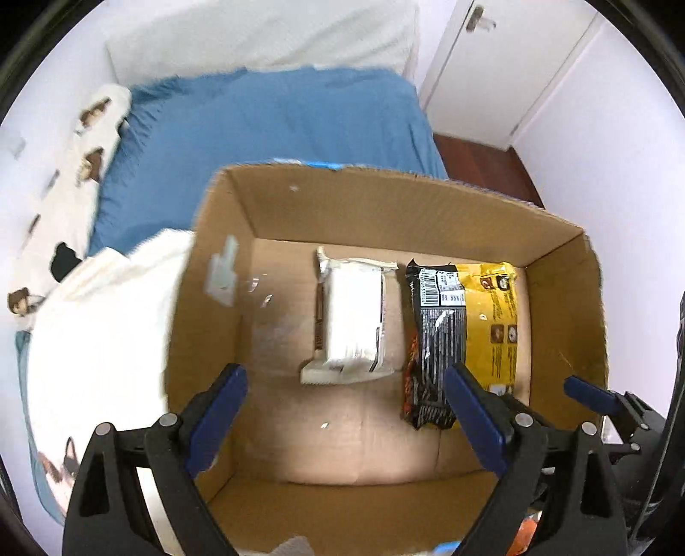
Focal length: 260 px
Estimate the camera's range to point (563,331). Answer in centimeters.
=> 19.6 cm
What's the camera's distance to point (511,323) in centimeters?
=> 21.1 cm
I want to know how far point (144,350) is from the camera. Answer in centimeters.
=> 23.3 cm
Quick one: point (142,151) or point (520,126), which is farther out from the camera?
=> Point (520,126)
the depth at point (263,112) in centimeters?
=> 76.4 cm
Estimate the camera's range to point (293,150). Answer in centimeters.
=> 71.9 cm
